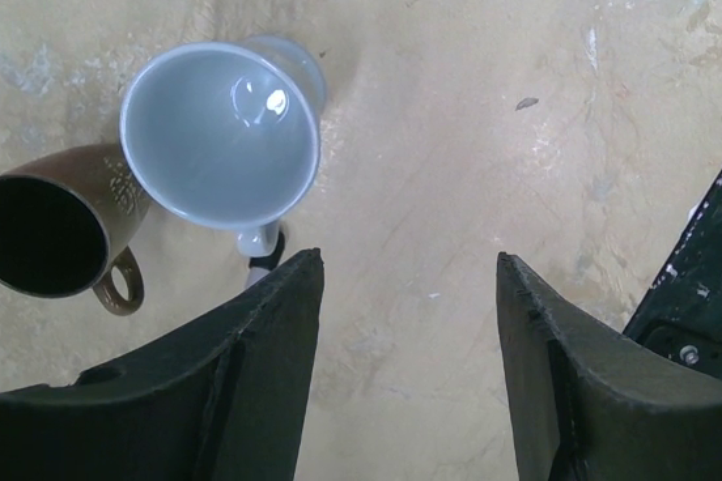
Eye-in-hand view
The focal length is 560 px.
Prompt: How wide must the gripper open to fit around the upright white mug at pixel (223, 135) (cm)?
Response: About 8 cm across.

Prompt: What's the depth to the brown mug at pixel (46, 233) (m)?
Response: Estimated at 0.30 m.

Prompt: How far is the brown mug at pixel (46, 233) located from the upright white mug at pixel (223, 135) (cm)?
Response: Around 11 cm, point to point.

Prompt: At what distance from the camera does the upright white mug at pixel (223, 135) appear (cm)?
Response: 30 cm.

